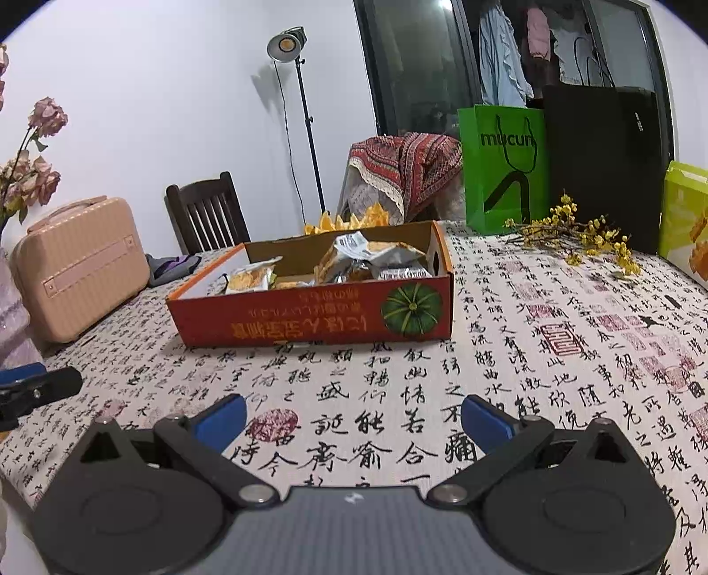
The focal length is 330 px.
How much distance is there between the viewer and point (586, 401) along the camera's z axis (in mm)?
211

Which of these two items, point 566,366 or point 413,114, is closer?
point 566,366

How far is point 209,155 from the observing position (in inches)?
45.07

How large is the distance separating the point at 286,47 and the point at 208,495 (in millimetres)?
1955

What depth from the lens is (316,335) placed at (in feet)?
1.129

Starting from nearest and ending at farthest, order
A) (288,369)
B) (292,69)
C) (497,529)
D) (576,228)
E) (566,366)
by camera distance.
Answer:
(497,529) < (566,366) < (288,369) < (576,228) < (292,69)

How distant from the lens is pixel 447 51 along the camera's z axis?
1.517 meters

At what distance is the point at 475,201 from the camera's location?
0.626 metres

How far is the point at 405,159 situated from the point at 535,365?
107.9cm

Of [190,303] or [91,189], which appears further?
[91,189]

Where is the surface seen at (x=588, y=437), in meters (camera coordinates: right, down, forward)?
(0.063, 0.032, 0.068)

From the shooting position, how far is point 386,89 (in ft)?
5.569

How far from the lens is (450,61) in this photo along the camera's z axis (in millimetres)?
1552

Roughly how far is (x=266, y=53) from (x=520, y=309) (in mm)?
2150

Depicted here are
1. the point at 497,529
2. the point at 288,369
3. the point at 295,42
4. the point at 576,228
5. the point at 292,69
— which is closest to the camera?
the point at 497,529

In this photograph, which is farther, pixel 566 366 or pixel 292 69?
pixel 292 69

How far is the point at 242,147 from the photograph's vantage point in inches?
54.91

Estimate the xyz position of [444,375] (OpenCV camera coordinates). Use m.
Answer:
(0.078, 0.049, 0.278)

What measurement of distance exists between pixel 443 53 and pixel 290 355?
2198 mm

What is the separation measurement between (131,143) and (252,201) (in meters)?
0.802

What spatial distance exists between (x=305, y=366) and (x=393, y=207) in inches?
38.68

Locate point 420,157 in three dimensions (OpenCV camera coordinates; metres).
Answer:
(0.246, -0.606, 1.107)

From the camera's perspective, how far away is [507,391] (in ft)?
0.801
